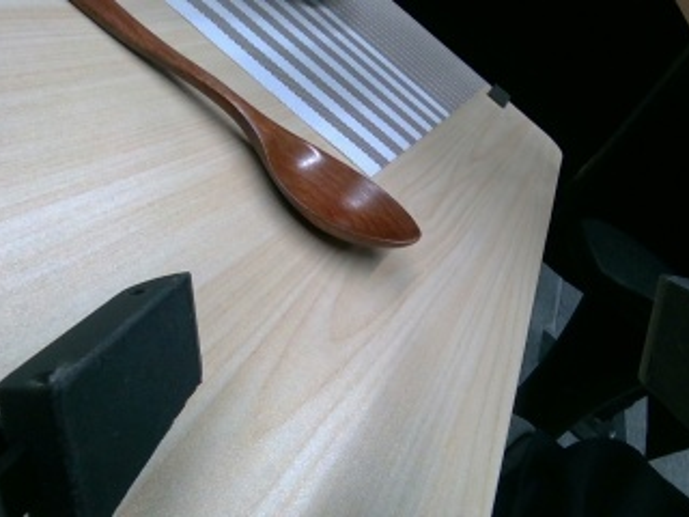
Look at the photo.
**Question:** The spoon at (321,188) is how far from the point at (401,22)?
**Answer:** 31.6 centimetres

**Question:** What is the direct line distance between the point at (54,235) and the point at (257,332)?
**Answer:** 5.6 centimetres

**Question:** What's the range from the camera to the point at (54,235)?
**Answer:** 12.2 centimetres

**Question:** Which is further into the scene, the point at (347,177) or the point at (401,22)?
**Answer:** the point at (401,22)

